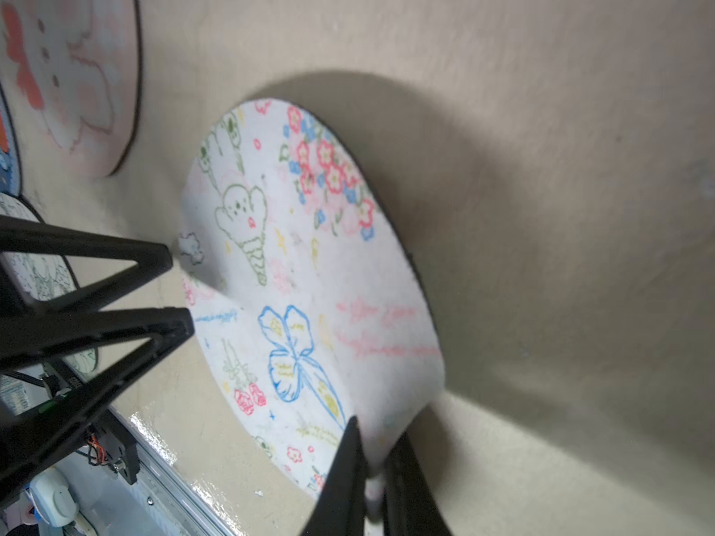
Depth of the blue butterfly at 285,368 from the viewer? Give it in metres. 0.14 metres
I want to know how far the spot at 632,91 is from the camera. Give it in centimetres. 6 centimetres
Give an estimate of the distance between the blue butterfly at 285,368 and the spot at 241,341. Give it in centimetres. 3 centimetres
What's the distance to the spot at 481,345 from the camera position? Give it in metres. 0.09 metres
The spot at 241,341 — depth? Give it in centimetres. 15 centimetres
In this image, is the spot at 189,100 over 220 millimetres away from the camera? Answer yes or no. No
